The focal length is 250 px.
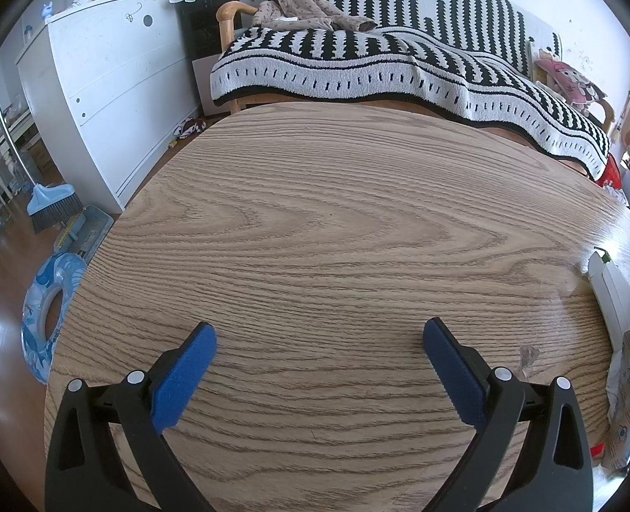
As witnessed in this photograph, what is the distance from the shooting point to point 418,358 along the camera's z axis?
0.110m

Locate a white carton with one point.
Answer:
(613, 298)

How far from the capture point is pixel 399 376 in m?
0.106

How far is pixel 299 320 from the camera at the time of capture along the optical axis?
0.125m

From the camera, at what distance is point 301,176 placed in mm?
189

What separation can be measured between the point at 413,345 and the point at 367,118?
0.240 meters

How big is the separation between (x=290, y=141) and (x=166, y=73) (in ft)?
3.910

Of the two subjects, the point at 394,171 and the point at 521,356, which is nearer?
the point at 521,356

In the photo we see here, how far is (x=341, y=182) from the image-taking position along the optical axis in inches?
7.23

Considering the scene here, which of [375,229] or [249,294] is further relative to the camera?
[375,229]

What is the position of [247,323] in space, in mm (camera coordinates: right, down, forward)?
(-35, 35, 124)

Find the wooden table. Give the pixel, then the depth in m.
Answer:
(317,216), 0.165 m

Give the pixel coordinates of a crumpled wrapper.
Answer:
[627, 401]

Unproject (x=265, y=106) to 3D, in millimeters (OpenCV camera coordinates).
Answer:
(-64, -190, 278)

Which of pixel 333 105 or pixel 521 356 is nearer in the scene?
pixel 521 356

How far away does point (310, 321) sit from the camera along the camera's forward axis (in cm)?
12.4

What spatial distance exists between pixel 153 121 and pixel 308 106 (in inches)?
41.37

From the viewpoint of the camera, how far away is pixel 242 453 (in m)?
0.085

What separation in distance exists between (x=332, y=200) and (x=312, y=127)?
0.113 m

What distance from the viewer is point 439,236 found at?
153 mm
